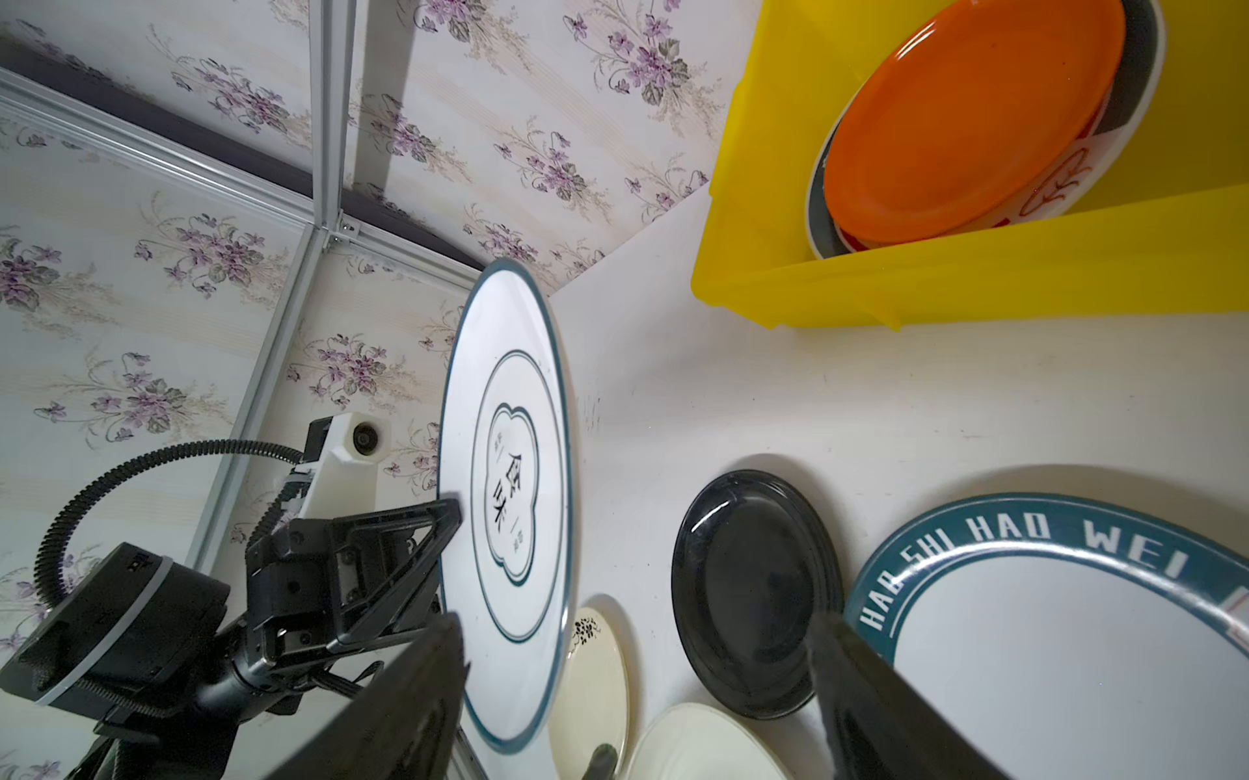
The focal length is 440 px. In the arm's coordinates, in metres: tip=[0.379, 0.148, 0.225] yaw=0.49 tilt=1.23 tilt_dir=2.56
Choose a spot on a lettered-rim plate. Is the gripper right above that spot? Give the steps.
Lettered-rim plate: at (1108, 537)
Where the gripper would land: (986, 635)
Offset right in the image ≈ 0.057 m
Offset up in the image ≈ 0.032 m
Image right, in the arm's axes = (cos(yaw), sin(yaw)) = (cos(0.49), sin(0.49)) = (0.882, 0.471)
Image up, in the arm's axes = (-sin(yaw), cos(yaw)) = (-0.471, 0.882)
Move = offset right × image right + offset up × image up = 0.057 × (0.882, 0.471) + 0.032 × (-0.471, 0.882) = (0.035, 0.055) m
Goal = tip + move = (0.379, 0.148) + (0.035, 0.055) = (0.414, 0.203) m
Length of the move = √(0.035² + 0.055²) = 0.065 m
Lined up (within 0.02 m)? 0.065 ≥ 0.02, so no
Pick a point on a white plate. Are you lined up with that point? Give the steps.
White plate: at (505, 450)
Where the gripper would land: (986, 635)
Offset right in the image ≈ -0.097 m
Offset up in the image ≈ 0.071 m
Image right, in the arm's axes = (cos(yaw), sin(yaw)) = (cos(0.49), sin(0.49)) = (0.882, 0.471)
Image up, in the arm's axes = (-sin(yaw), cos(yaw)) = (-0.471, 0.882)
Move = offset right × image right + offset up × image up = -0.097 × (0.882, 0.471) + 0.071 × (-0.471, 0.882) = (-0.119, 0.017) m
Goal = tip + move = (0.379, 0.148) + (-0.119, 0.017) = (0.260, 0.165) m
Length of the move = √((-0.119)² + 0.017²) = 0.120 m
Lined up (within 0.02 m)? 0.120 ≥ 0.02, so no
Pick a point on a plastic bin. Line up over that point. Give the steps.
Plastic bin: at (1147, 250)
Where the gripper would land: (986, 635)
Offset right in the image ≈ 0.104 m
Offset up in the image ≈ 0.100 m
Image right, in the arm's axes = (cos(yaw), sin(yaw)) = (cos(0.49), sin(0.49)) = (0.882, 0.471)
Image up, in the arm's axes = (-sin(yaw), cos(yaw)) = (-0.471, 0.882)
Move = offset right × image right + offset up × image up = 0.104 × (0.882, 0.471) + 0.100 × (-0.471, 0.882) = (0.045, 0.137) m
Goal = tip + move = (0.379, 0.148) + (0.045, 0.137) = (0.424, 0.285) m
Length of the move = √(0.045² + 0.137²) = 0.144 m
Already lined up (within 0.02 m)? 0.144 ≥ 0.02, so no
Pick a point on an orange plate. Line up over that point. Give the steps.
Orange plate: at (973, 106)
Where the gripper would land: (986, 635)
Offset right in the image ≈ 0.088 m, ignoring height (the point only appears left of the landing spot because of the viewpoint)
Offset up in the image ≈ 0.260 m
Image right, in the arm's axes = (cos(yaw), sin(yaw)) = (cos(0.49), sin(0.49)) = (0.882, 0.471)
Image up, in the arm's axes = (-sin(yaw), cos(yaw)) = (-0.471, 0.882)
Move = offset right × image right + offset up × image up = 0.088 × (0.882, 0.471) + 0.260 × (-0.471, 0.882) = (-0.045, 0.271) m
Goal = tip + move = (0.379, 0.148) + (-0.045, 0.271) = (0.334, 0.419) m
Length of the move = √((-0.045)² + 0.271²) = 0.275 m
Already lined up (within 0.02 m)? 0.275 ≥ 0.02, so no
